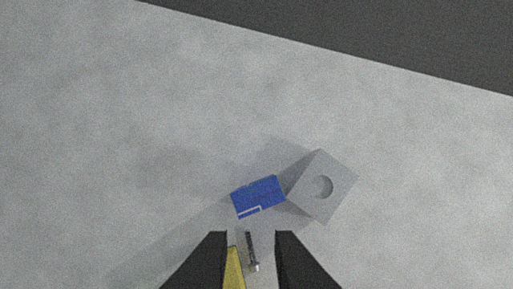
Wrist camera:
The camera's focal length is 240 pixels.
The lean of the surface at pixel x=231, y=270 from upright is 90°.
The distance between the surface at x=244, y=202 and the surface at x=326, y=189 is 0.13 meters.
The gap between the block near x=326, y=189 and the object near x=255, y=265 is 0.08 meters.
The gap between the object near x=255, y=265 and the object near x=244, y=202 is 0.03 meters.
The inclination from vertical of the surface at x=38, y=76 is 90°.
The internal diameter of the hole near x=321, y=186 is 0.03 meters.
